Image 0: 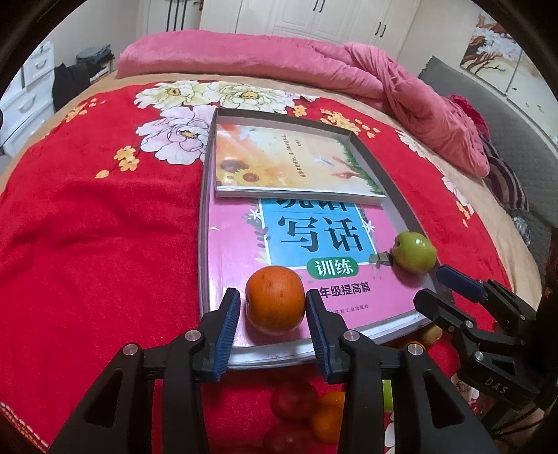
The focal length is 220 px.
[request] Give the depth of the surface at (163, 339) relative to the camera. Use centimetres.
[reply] 11.7
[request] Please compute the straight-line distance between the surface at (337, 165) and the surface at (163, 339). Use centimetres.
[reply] 26.9
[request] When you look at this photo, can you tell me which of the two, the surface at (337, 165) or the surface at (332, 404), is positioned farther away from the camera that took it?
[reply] surface at (337, 165)
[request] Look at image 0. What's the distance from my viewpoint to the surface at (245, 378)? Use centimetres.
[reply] 11.7
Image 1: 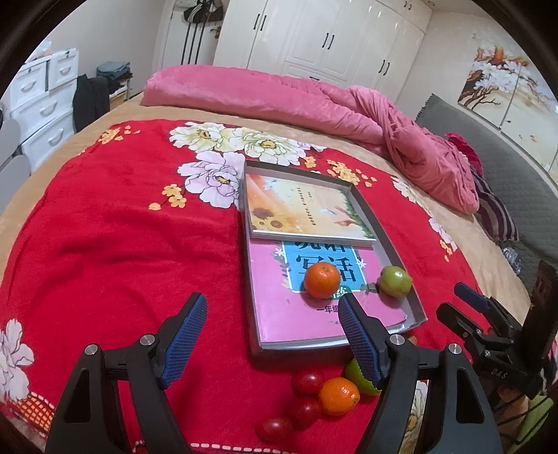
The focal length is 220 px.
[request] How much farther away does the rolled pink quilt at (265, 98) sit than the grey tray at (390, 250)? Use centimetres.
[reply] 29.9
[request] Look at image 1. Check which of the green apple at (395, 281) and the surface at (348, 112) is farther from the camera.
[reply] surface at (348, 112)
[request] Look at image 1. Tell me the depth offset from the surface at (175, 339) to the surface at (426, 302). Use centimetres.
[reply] 20.2
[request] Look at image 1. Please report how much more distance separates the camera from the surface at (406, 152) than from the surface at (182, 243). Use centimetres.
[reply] 37.8
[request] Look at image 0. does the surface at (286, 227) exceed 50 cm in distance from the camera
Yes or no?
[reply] no
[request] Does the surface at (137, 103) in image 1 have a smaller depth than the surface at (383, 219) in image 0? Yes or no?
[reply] no
